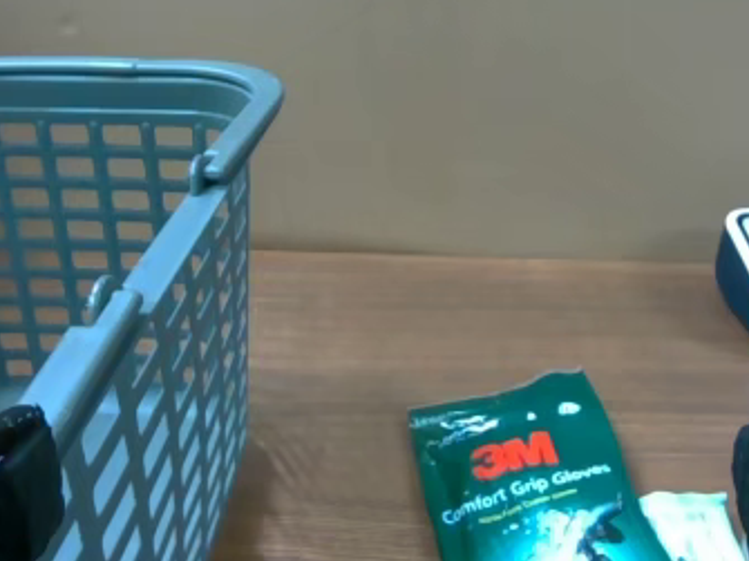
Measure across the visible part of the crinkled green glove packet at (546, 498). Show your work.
True size ≈ 12.6 cm
Endpoints: (435, 528), (627, 477)
Size in pixels = sqrt((627 - 435)^2 + (528 - 477)^2) = 199 px
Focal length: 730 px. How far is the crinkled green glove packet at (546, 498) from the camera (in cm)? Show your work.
Distance from the camera = focal length * true size / size in pixels = 730 * 12.6 / 199 = 46.2 cm
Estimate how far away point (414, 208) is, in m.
0.774
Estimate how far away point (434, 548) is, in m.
0.460
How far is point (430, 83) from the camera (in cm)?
71.3
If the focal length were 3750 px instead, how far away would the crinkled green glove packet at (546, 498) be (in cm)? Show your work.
Distance from the camera = focal length * true size / size in pixels = 3750 * 12.6 / 199 = 237.4 cm
